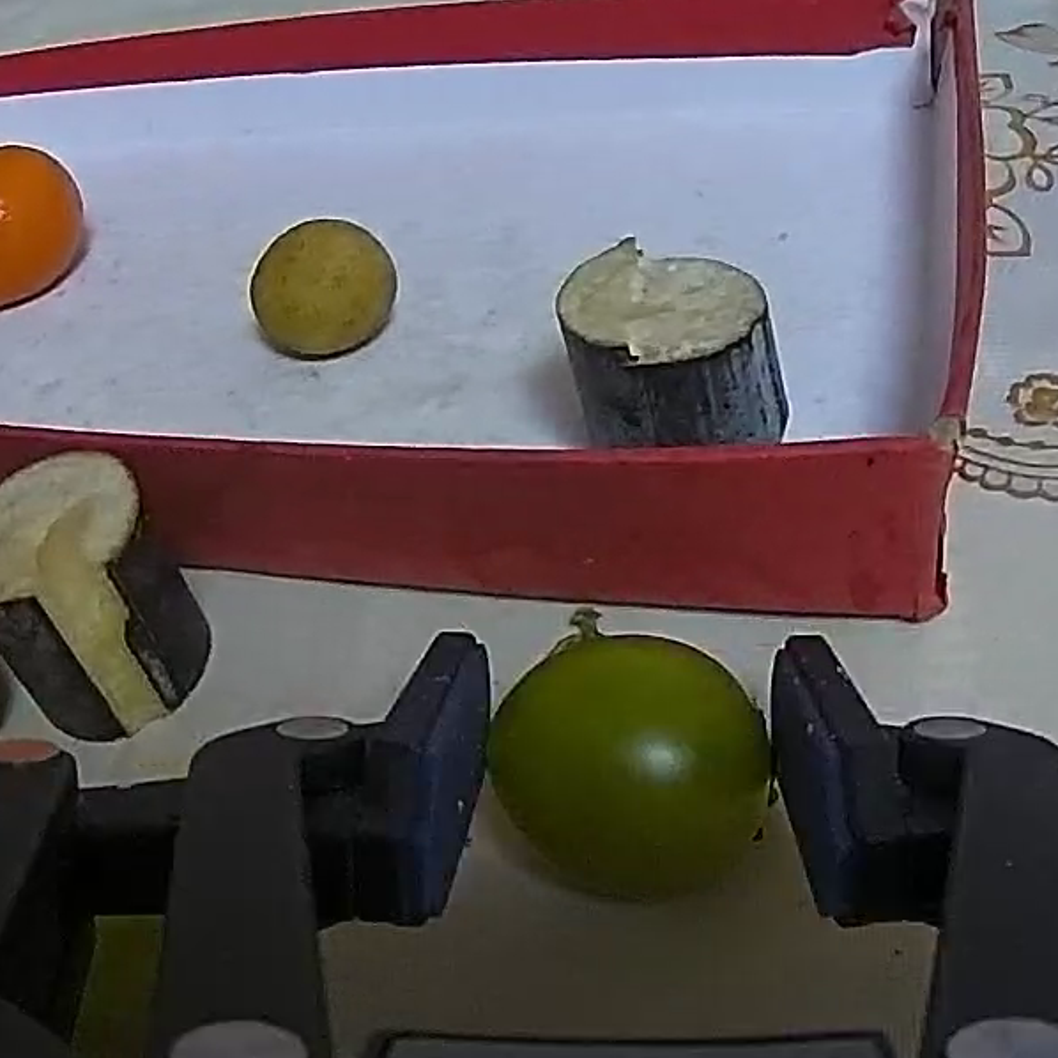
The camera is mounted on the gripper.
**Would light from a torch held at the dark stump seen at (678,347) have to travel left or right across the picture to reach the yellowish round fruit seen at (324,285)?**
left

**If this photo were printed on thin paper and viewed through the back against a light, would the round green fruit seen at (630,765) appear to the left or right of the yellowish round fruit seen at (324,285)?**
left

